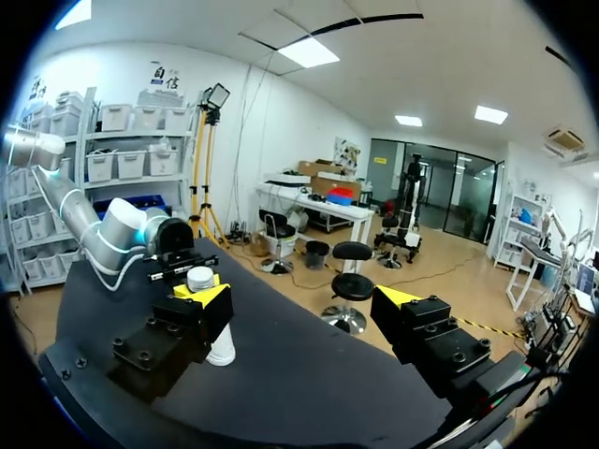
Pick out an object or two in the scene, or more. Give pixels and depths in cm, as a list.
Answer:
- bottle (222, 351): 26.7 cm

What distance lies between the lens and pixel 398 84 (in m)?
2.090

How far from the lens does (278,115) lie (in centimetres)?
269.1

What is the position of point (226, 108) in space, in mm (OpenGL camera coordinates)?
(-1012, 1504, -2061)

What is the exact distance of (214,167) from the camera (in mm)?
2237

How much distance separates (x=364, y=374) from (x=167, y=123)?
6.995 ft

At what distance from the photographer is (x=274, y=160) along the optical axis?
291.5cm

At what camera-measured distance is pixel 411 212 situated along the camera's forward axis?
264.9cm

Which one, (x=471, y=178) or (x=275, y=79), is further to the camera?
(x=471, y=178)

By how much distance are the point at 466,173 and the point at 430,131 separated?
1.371 m

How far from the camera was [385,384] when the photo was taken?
10.08 inches

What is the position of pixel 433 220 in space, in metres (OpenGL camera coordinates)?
(3.289, 0.127, -4.270)

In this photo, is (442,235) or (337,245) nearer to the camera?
(337,245)

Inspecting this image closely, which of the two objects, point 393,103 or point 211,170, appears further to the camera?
point 393,103

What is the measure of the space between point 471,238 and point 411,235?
283.3 cm

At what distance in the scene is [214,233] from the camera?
244.9 cm

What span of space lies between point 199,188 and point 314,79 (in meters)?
2.387

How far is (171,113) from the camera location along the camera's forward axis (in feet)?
4.288
